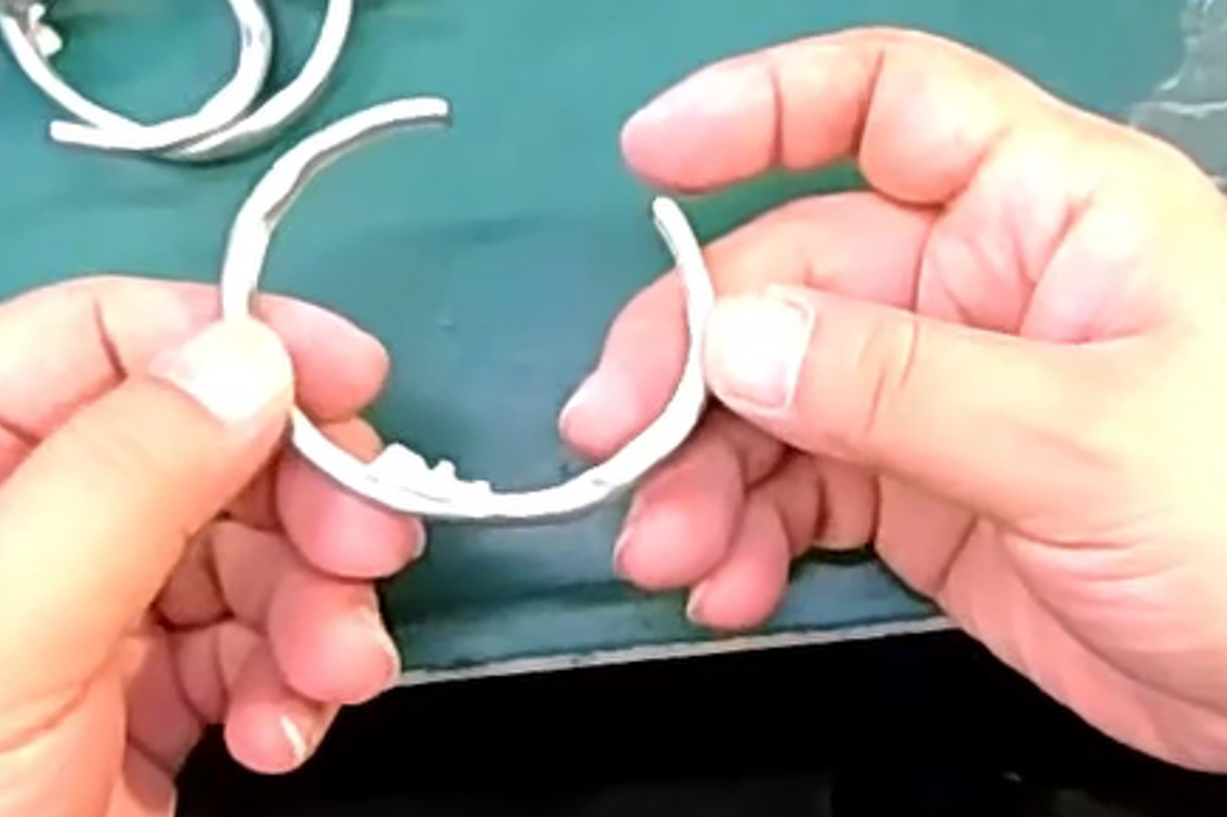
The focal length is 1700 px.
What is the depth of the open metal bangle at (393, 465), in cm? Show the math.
Edge pixels: (219, 304), (716, 304)
True size ≈ 6.7 cm
Size in pixels = 716 − 219 = 497 px
Depth = focal length × true size / size in pixels = 1700 × 6.7 / 497 = 22.9 cm
